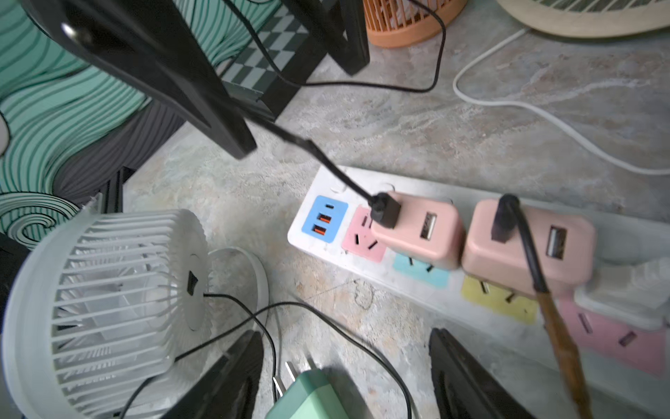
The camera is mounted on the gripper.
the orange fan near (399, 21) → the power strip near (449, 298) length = 291 millimeters
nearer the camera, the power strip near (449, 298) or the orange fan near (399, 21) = the power strip
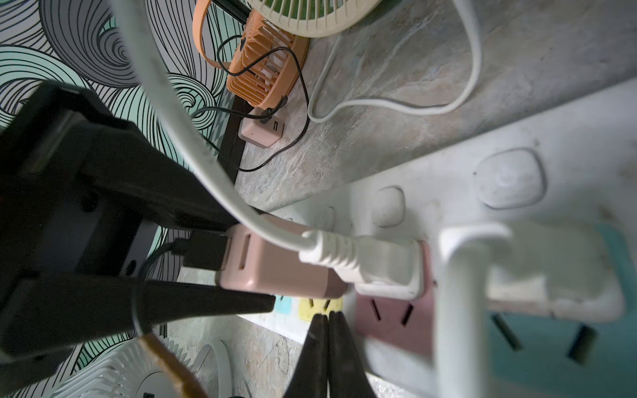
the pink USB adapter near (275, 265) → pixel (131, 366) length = 224 millimeters
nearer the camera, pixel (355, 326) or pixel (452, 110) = pixel (355, 326)
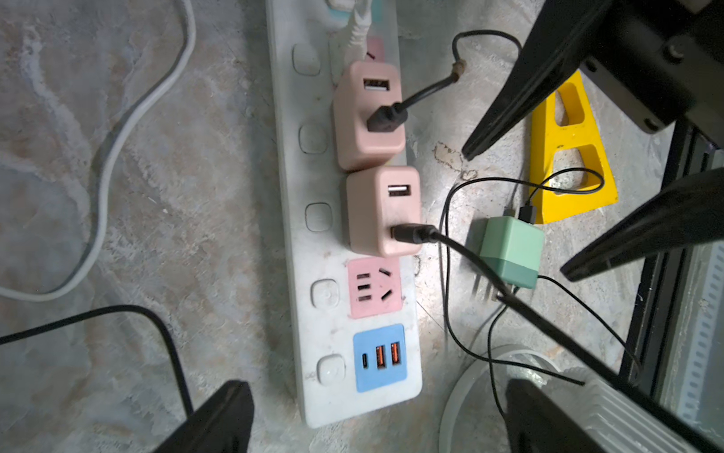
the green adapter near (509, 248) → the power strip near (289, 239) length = 161 millimeters
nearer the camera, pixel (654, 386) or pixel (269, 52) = pixel (269, 52)
